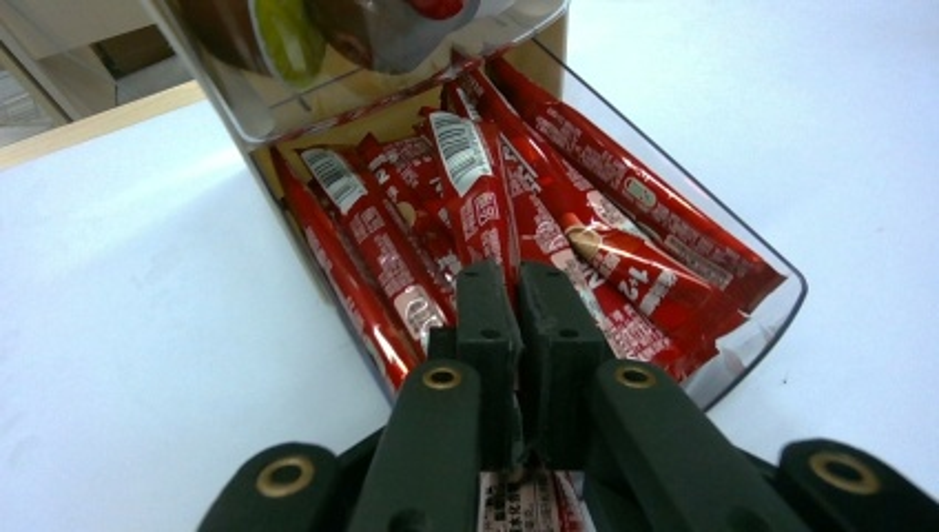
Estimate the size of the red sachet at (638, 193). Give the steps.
True span ≈ 13.6 cm
Edge pixels: (489, 74), (764, 294)
Apparent span = √((764 − 489)² + (294 − 74)²) = 352 px
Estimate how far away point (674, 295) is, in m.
0.151
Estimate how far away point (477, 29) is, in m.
0.158
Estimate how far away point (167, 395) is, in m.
0.210
